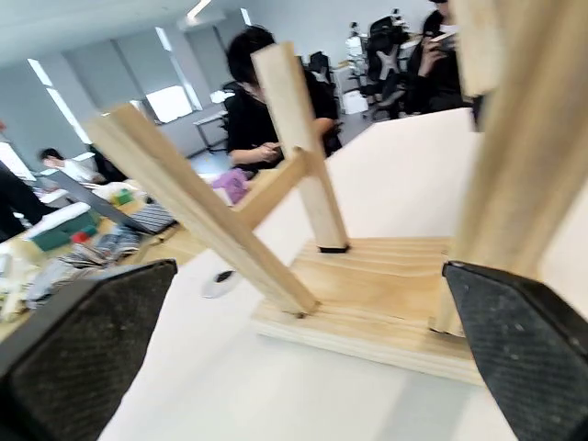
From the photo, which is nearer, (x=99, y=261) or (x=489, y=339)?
(x=489, y=339)

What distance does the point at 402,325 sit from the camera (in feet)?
0.734

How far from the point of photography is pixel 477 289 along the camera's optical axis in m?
0.077

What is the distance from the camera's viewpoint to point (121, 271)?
7.2cm

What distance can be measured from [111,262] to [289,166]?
67.2 centimetres

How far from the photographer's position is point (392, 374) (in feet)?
0.728

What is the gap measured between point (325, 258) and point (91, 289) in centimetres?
27.6

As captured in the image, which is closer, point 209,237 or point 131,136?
point 131,136

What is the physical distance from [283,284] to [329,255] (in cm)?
11.1

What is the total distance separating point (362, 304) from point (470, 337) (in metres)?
0.174

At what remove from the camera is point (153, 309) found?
0.083 m

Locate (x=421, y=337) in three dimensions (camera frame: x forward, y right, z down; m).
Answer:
(0.211, 0.088, 0.072)

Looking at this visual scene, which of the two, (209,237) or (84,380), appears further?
(209,237)

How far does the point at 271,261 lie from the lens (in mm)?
212

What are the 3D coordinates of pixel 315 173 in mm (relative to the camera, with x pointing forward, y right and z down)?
(265, 11, -66)

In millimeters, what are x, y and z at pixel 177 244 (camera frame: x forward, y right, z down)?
(709, -321, 5)

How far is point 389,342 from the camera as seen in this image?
0.217 meters

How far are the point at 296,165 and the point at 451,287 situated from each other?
0.600 ft

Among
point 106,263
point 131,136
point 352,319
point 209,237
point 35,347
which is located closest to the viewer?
point 35,347

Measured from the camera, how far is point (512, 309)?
6.5cm

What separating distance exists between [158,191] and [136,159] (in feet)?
0.070

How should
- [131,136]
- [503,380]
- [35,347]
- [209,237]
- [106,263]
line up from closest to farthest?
1. [35,347]
2. [503,380]
3. [131,136]
4. [209,237]
5. [106,263]

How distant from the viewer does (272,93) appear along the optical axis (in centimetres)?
22.8
